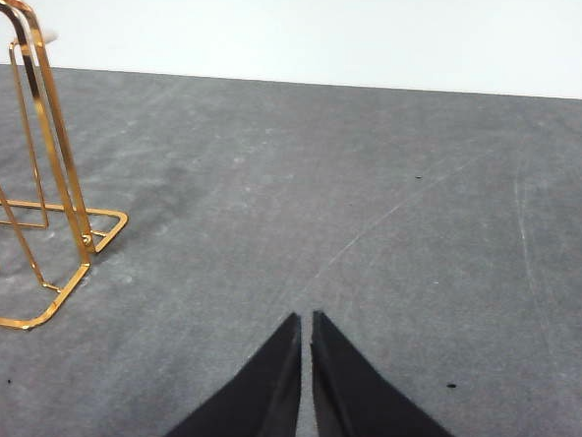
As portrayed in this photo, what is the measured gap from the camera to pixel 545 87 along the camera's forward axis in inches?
25.81

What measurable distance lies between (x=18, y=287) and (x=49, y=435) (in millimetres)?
123

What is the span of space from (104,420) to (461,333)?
0.678ft

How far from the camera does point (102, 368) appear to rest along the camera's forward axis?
0.822 feet

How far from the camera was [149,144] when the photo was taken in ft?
1.631

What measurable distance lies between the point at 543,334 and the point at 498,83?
0.503 m

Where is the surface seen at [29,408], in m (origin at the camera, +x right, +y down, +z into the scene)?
(-0.133, 0.097, 0.230)

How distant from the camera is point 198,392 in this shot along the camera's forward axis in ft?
0.783

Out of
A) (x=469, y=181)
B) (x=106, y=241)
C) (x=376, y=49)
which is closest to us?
(x=106, y=241)

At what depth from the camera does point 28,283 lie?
1.009 feet

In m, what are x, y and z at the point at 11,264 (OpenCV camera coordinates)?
(-0.199, 0.033, 0.324)

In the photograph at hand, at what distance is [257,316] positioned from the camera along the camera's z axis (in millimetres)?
284

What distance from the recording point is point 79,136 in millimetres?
512

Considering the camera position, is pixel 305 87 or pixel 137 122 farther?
pixel 305 87

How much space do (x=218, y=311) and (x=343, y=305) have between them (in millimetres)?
82

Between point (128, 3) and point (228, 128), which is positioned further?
point (128, 3)

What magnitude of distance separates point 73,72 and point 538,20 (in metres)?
0.695

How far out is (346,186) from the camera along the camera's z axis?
1.400ft

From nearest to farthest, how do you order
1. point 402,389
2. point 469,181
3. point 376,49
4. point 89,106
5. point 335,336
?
point 335,336 < point 402,389 < point 469,181 < point 89,106 < point 376,49

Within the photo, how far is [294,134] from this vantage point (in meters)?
0.529

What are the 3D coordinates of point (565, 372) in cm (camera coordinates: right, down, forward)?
(15.7, 8.8, 24.9)

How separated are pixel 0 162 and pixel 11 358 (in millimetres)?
274

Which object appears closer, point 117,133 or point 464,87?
point 117,133
